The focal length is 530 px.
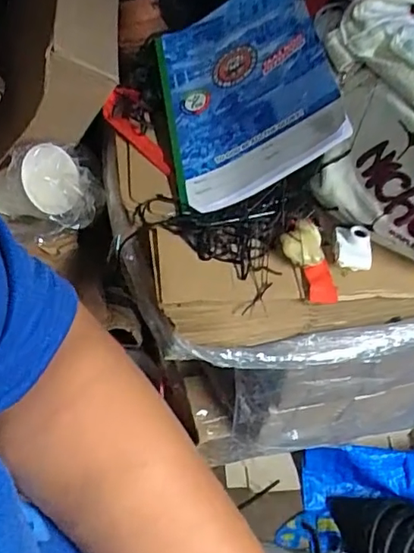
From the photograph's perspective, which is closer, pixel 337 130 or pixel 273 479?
pixel 337 130

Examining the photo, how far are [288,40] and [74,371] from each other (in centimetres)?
37.6

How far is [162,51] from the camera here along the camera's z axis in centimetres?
57.6

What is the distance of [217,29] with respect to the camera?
1.890 ft

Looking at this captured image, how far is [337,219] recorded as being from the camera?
0.474m

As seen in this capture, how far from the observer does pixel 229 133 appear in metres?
0.497

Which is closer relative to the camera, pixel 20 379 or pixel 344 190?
pixel 20 379

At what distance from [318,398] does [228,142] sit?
0.269m

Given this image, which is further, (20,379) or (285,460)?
(285,460)

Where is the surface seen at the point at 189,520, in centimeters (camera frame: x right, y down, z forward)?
(-0.9, 11.8, 25.7)

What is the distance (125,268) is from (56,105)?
0.662 ft

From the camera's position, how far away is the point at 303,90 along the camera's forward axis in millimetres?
466

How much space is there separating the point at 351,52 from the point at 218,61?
14.5 centimetres

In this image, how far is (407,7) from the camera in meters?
0.466

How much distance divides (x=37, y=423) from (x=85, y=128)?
1.268 ft

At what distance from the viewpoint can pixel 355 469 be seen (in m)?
0.778

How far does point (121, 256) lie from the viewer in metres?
0.492

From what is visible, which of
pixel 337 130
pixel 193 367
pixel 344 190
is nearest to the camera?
pixel 337 130

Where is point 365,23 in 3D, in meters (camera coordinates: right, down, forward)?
(0.134, -0.213, 0.449)

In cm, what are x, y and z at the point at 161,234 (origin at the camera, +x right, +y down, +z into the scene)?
(-4.2, -3.8, 47.7)

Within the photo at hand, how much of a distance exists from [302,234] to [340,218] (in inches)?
1.73

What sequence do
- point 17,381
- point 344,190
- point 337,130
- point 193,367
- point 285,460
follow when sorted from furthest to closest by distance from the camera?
point 285,460, point 193,367, point 344,190, point 337,130, point 17,381

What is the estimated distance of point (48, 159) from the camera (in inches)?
21.63
